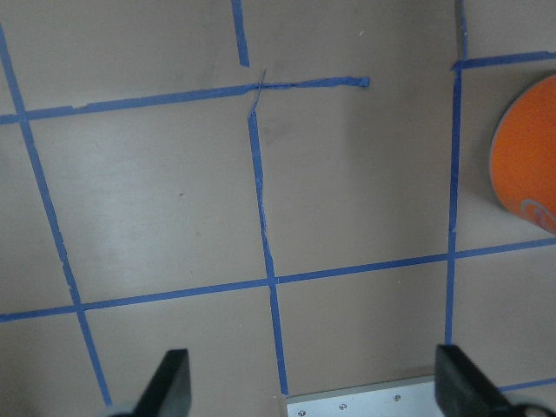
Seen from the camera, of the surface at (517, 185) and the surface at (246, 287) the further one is the surface at (246, 287).
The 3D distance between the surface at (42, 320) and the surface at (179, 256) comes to 20 cm.
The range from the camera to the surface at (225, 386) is 56 cm.
